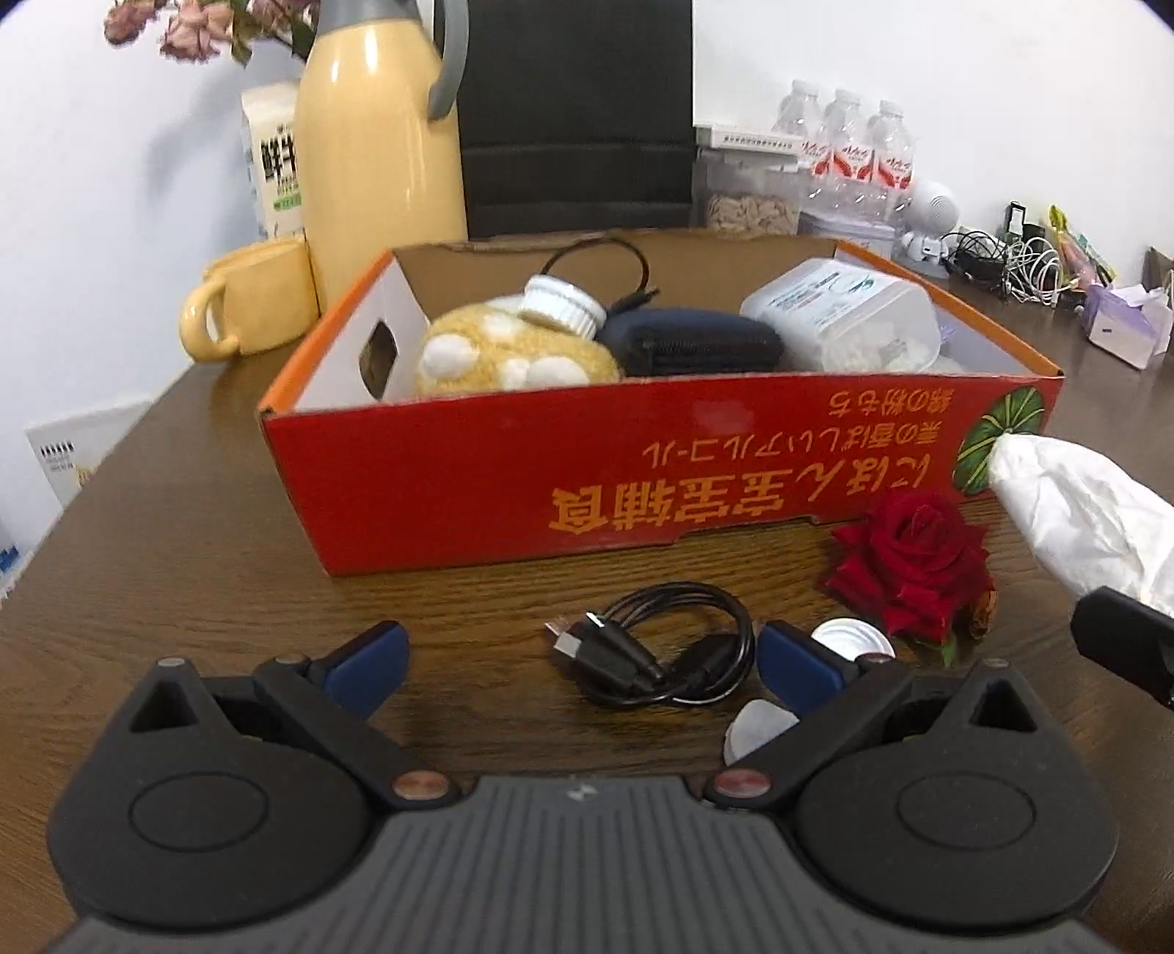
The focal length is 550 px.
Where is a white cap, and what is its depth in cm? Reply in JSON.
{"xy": [552, 303], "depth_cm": 23.0}
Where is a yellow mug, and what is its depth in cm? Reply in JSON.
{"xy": [258, 296], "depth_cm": 35.7}
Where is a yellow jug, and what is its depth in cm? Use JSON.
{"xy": [376, 94], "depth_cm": 30.2}
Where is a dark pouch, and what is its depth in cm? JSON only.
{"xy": [650, 343], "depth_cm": 21.5}
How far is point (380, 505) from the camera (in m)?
0.17
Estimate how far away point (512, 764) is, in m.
0.14
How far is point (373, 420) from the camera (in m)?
0.15
